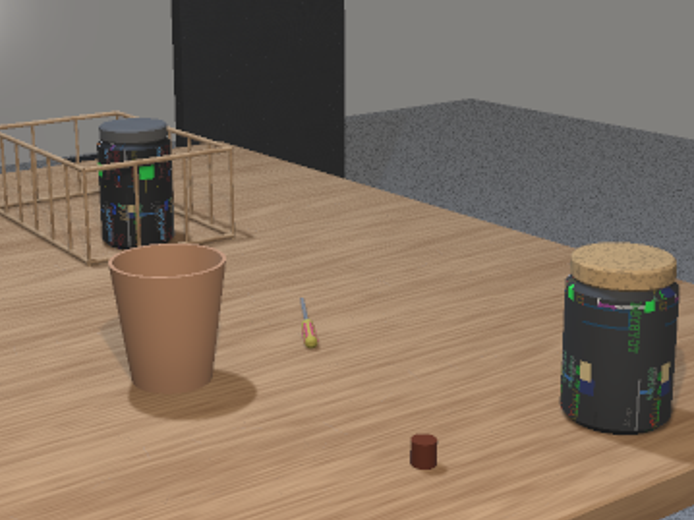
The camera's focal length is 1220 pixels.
Give me the depth of the jar near (122, 184). In metres, please. Roughly is fine. Answer: 1.2
So how far away from us is the surface at (654, 323) in this picture (metres)? Roughly is fine. Answer: 0.8
Between the surface at (631, 271) and the surface at (149, 240), which is at greater depth? Answer: surface at (149, 240)
How far away does the surface at (151, 145) sit from the point where this was shot (metres)? Roughly is fine. Answer: 1.2
What's the straight distance from the surface at (173, 232) over to the surface at (213, 329) (metres)? Roughly is fine. Answer: 0.4
How far off is the surface at (167, 167) from whoever took this picture (metres)? Roughly is fine. Answer: 1.3
How far away from the viewer does the surface at (213, 329) sit (metres)? Roughly is fine. Answer: 0.9
Give me the range from the camera to the surface at (173, 232). In metres, please. Roughly is fine. Answer: 1.3
